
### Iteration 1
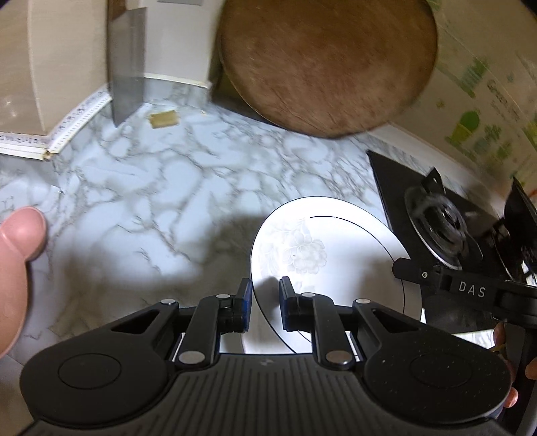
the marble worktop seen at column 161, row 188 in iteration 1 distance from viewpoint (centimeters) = 29.6

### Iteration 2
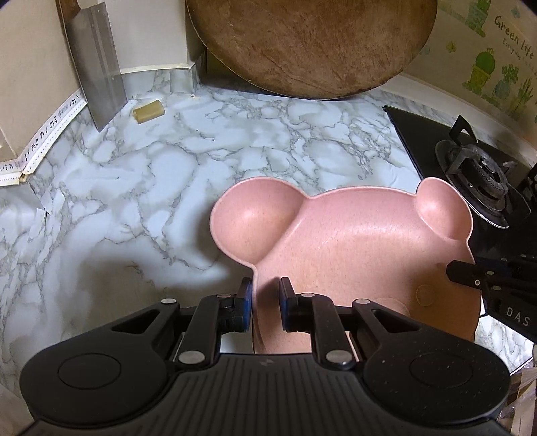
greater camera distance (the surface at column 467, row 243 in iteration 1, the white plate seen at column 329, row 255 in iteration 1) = surface at column 467, row 243 in iteration 1
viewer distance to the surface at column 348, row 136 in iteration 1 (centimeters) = 52.4

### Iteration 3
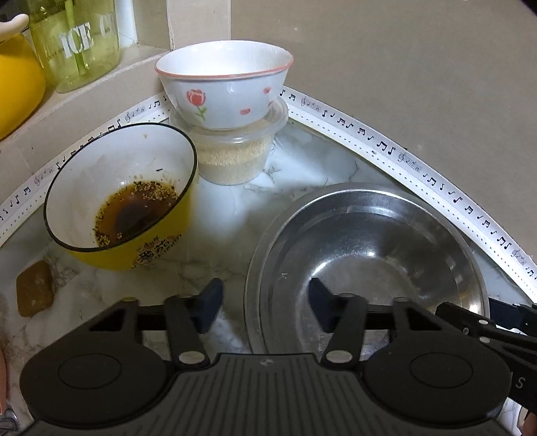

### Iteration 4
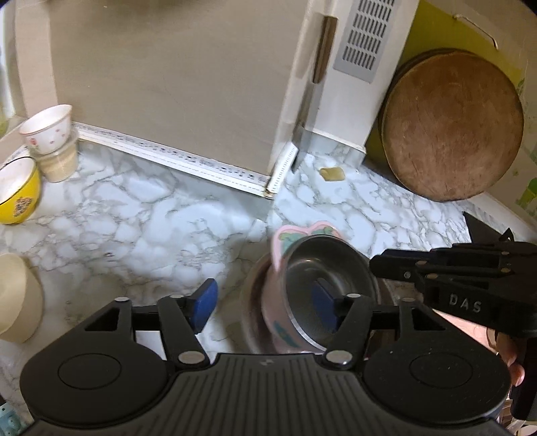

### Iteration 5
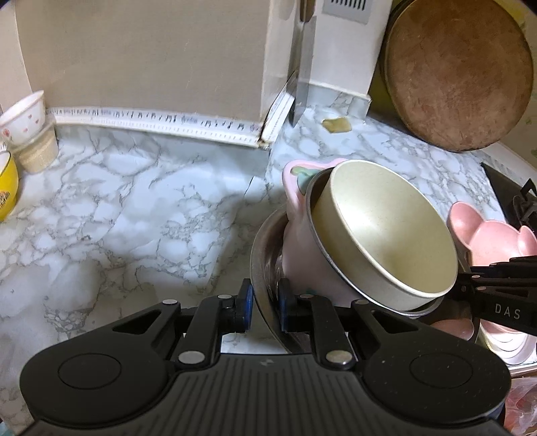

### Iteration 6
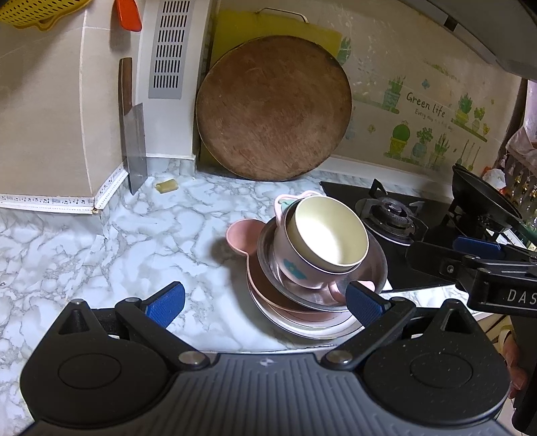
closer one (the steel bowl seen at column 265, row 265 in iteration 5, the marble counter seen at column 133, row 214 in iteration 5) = steel bowl
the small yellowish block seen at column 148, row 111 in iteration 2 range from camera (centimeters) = 31.3
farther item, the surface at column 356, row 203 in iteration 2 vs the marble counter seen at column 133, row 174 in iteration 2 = marble counter seen at column 133, row 174 in iteration 2
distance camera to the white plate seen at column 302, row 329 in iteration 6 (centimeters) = 29.1
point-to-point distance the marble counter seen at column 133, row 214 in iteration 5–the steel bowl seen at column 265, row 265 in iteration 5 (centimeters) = 19.7
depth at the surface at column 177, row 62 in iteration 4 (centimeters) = 24.7
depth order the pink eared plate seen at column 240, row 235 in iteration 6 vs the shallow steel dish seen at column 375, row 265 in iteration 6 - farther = pink eared plate
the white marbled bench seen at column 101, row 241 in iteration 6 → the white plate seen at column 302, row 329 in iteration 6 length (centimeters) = 35.8
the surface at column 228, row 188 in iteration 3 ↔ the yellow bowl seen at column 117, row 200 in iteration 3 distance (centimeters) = 11.0
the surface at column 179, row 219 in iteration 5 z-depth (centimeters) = 26.8
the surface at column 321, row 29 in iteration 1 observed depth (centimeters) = 28.9
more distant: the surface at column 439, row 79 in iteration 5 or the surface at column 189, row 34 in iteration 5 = surface at column 439, row 79 in iteration 5
